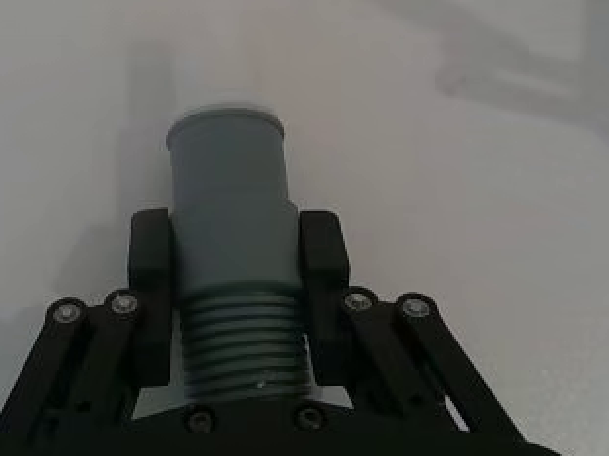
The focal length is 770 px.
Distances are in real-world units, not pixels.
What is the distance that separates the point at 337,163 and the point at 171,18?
58 mm

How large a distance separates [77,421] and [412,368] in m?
0.06

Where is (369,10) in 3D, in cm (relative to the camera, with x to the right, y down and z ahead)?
(1.7, -5.9, 20.9)

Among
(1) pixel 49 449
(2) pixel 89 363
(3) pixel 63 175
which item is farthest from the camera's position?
(3) pixel 63 175

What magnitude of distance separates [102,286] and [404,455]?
86 millimetres

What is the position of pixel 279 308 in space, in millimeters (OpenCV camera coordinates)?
(-5, 16, 155)

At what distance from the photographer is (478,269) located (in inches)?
7.43

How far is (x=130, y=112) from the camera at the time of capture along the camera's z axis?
185 mm

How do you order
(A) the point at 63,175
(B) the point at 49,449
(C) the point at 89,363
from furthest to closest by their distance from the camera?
(A) the point at 63,175 > (C) the point at 89,363 > (B) the point at 49,449

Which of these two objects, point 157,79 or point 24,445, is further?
point 157,79

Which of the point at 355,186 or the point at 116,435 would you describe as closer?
the point at 116,435

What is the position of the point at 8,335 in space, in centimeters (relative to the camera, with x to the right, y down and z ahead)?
(-6.4, 2.3, 16.3)

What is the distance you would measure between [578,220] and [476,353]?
1.78 inches

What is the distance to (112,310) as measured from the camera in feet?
0.47

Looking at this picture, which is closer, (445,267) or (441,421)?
(441,421)

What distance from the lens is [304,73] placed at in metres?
0.20

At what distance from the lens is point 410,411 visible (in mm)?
129

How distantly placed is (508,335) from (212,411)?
0.300ft

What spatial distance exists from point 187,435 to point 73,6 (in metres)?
0.13

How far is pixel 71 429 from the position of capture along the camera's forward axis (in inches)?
4.77

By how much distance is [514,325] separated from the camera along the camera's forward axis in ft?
0.61

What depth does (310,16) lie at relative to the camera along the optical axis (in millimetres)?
205

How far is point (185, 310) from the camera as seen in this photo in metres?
0.16
